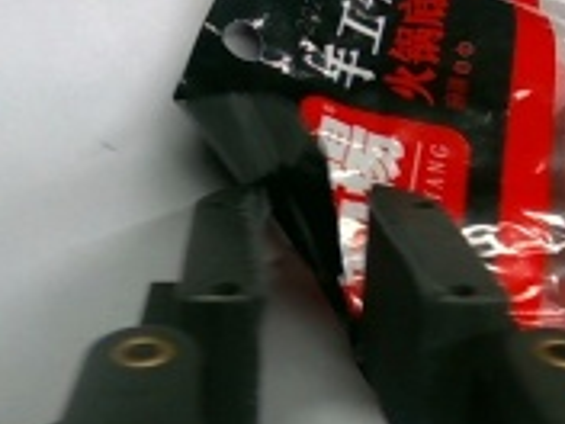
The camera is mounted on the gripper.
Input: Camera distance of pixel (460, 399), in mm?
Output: 77
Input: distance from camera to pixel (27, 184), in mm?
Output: 109
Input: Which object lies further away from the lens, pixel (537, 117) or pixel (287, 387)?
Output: pixel (537, 117)
